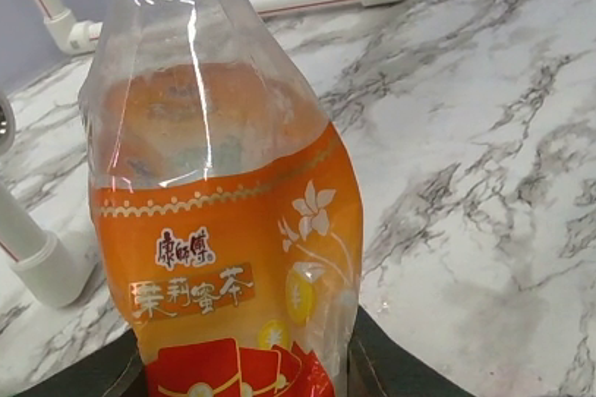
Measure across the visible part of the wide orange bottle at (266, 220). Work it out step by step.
Real span ≈ 5.4 cm
Endpoints: (98, 238), (360, 211)
Span in pixels = √((360 - 98)² + (238 - 211)²) = 263 px
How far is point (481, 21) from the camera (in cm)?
50.2
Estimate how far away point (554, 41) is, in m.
0.45
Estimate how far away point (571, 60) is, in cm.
43.0
